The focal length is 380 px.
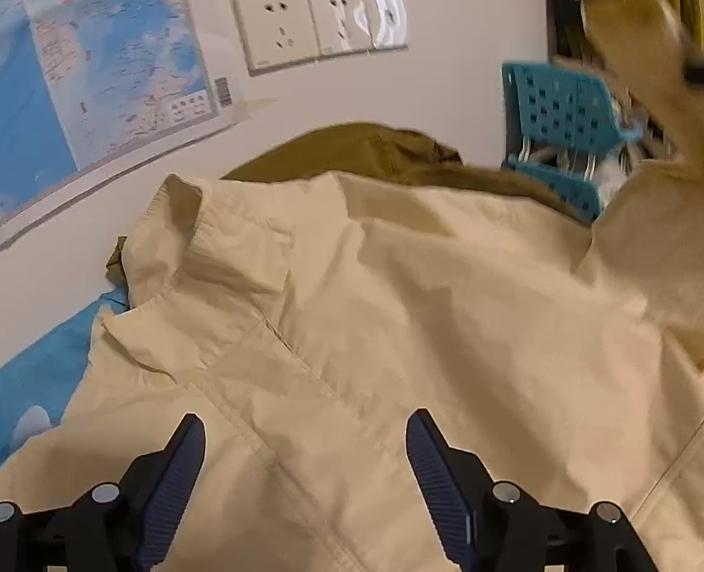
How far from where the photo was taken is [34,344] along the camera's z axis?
216 mm

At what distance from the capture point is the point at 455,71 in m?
0.516

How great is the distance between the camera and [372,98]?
40.6 centimetres

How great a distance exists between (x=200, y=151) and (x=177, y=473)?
10.82 inches

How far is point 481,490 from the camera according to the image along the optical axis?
68 mm

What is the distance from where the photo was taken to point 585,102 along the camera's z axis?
1.880 feet

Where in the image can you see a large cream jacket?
(364, 330)

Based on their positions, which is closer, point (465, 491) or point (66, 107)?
point (465, 491)

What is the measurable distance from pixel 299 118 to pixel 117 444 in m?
0.321

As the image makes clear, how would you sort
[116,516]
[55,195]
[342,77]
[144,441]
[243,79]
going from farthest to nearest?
[342,77]
[243,79]
[55,195]
[144,441]
[116,516]

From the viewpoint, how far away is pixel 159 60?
225 mm

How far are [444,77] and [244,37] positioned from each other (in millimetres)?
344

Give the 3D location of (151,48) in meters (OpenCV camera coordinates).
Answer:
(-0.144, -0.188, 0.216)

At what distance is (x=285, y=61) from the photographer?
304 mm

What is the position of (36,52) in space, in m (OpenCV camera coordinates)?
(-0.206, -0.172, 0.151)

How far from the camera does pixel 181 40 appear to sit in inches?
9.05

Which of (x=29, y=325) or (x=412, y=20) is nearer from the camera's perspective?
(x=29, y=325)

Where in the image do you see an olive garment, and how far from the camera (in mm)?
(364,145), 368 mm

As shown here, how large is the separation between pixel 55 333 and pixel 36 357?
0.088 feet
